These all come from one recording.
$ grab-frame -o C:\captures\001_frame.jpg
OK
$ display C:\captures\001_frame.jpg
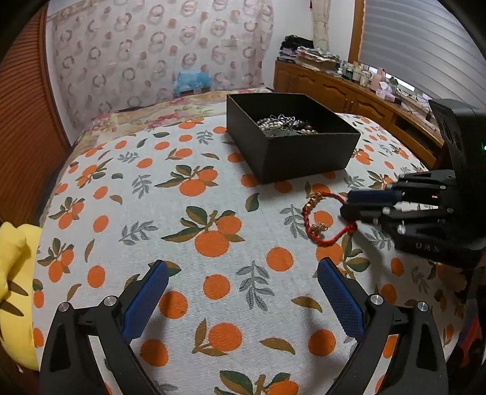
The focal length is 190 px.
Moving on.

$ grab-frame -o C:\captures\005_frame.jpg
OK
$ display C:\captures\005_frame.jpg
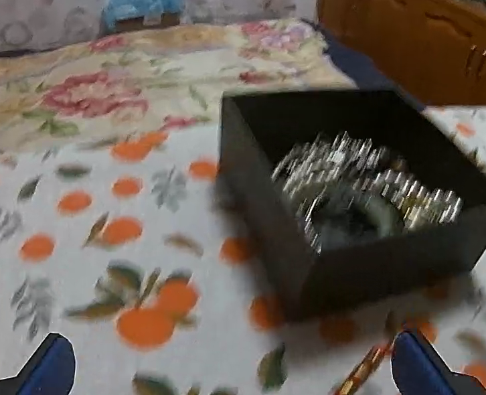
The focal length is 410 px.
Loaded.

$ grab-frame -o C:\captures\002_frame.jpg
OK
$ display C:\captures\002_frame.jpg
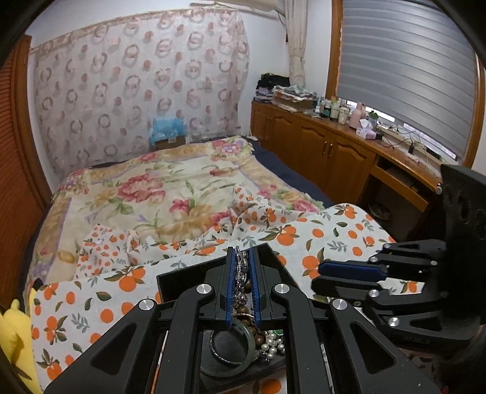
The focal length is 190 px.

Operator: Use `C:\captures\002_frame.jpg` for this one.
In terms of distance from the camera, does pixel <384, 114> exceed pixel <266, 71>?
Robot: no
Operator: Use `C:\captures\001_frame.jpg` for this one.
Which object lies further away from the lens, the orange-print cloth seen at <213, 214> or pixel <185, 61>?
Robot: Pixel <185, 61>, by depth.
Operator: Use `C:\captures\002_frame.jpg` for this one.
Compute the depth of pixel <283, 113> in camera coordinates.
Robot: Approximately 1609 mm.
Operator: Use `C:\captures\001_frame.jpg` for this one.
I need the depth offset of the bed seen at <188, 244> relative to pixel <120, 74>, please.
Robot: Roughly -1132 mm.
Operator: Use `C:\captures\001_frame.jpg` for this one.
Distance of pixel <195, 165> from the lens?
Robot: It's 212 mm away.
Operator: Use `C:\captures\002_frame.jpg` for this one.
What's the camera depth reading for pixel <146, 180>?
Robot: About 924 mm from the camera.
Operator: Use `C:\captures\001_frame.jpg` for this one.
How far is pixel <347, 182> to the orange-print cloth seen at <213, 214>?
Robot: The distance is about 164 mm.
